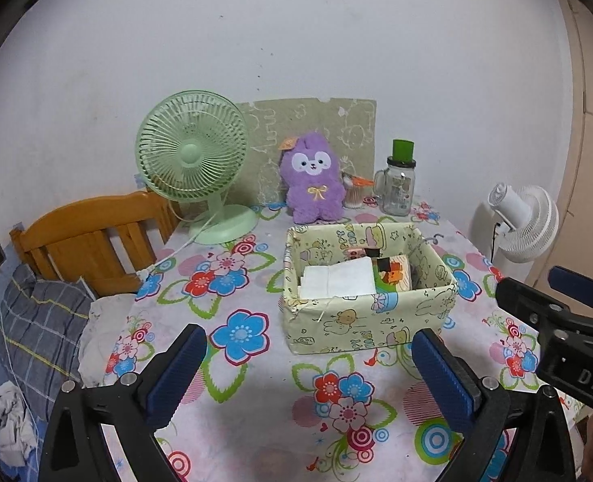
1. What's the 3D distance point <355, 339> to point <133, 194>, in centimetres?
Between point <355, 339> and point <133, 194>, the distance is 66.4 centimetres.
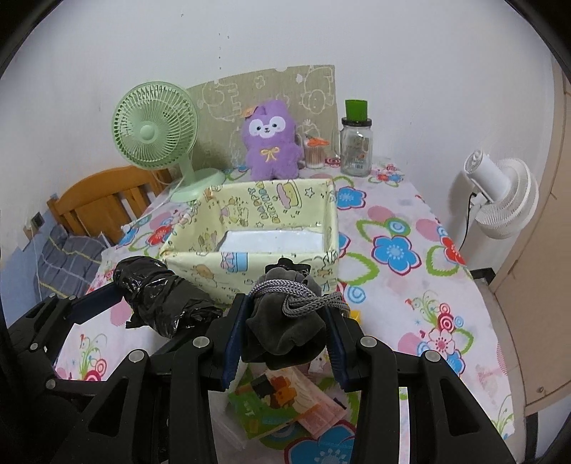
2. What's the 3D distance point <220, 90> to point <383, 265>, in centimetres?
Between point <220, 90> and point <383, 265>, the distance is 58.7 centimetres.
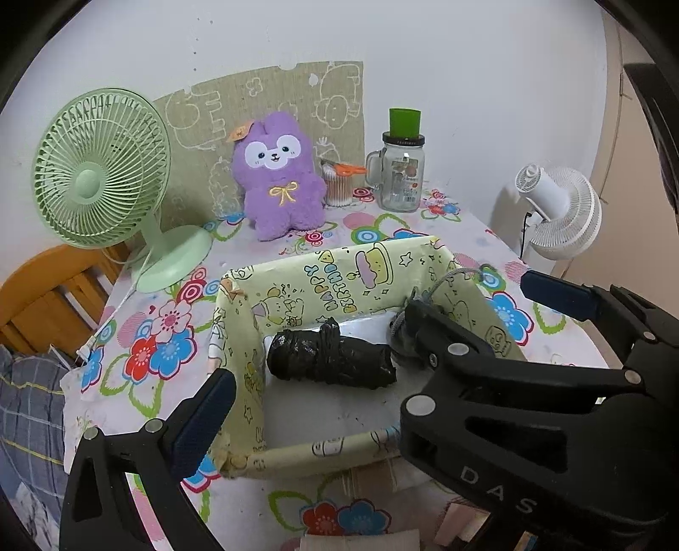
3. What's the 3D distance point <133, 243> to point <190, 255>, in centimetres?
Between point <133, 243> and point <190, 255>, the distance is 23.0 centimetres.
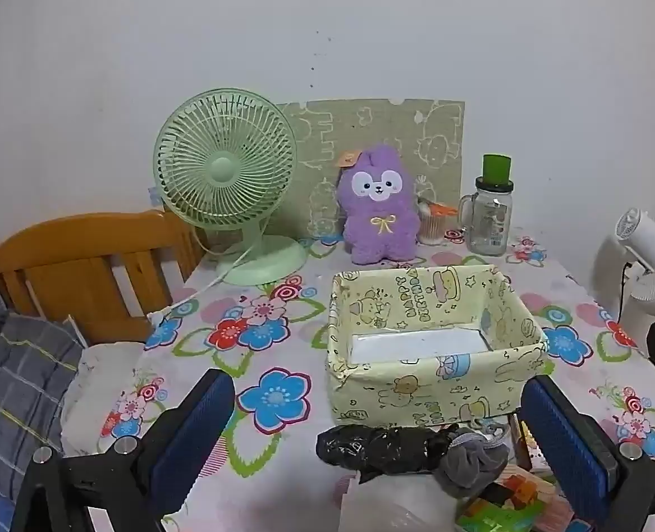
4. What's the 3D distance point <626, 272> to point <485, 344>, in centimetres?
Between point <626, 272> and point <485, 344>, the distance is 55.2 centimetres.
